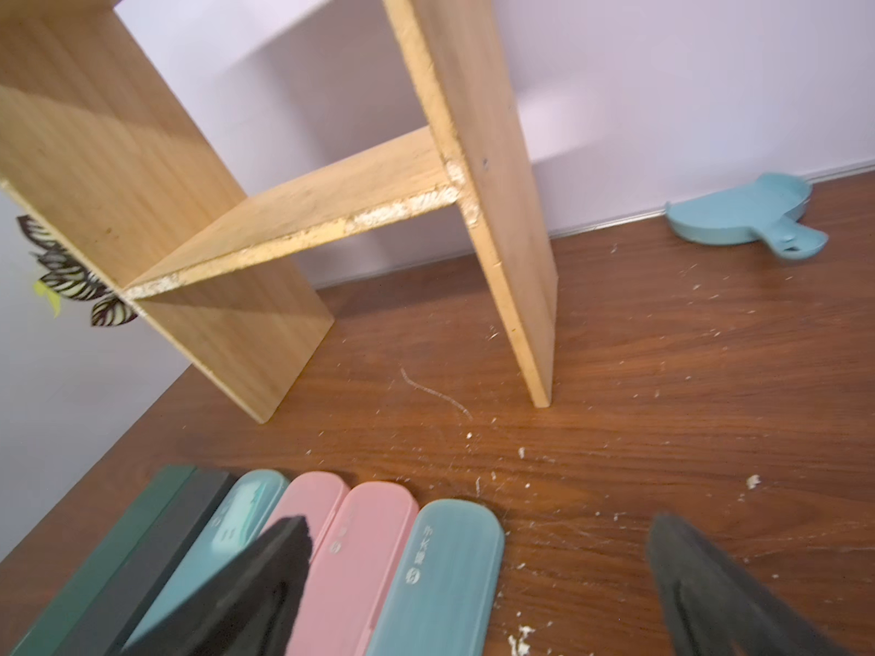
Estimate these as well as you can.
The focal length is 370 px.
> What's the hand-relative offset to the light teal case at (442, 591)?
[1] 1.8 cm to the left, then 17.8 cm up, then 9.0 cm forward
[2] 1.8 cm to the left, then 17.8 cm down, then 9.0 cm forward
[2] 1.8 cm to the left, then 17.8 cm down, then 9.0 cm forward
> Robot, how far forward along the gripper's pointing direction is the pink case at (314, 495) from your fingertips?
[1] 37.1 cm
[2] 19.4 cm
[2] 19.4 cm
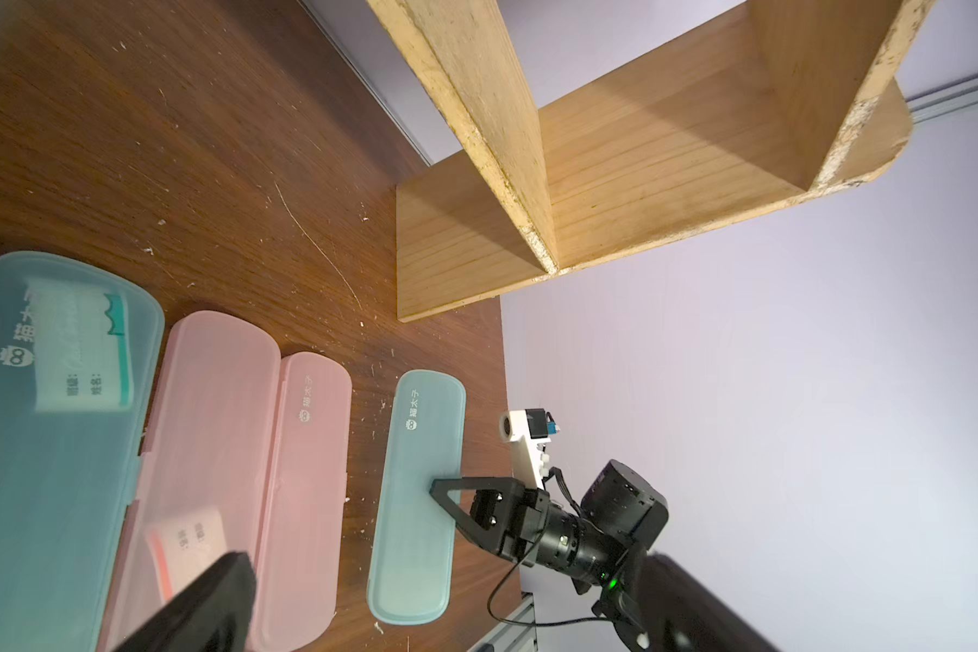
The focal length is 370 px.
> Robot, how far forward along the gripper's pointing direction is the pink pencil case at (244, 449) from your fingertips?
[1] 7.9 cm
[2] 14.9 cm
[2] 14.9 cm
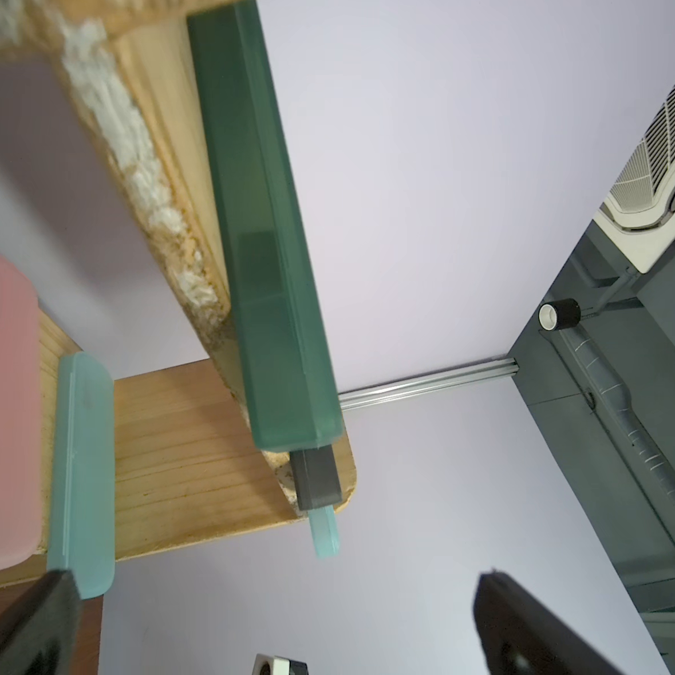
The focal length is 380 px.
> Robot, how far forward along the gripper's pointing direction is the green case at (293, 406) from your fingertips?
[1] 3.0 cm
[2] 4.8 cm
[1] 3.0 cm
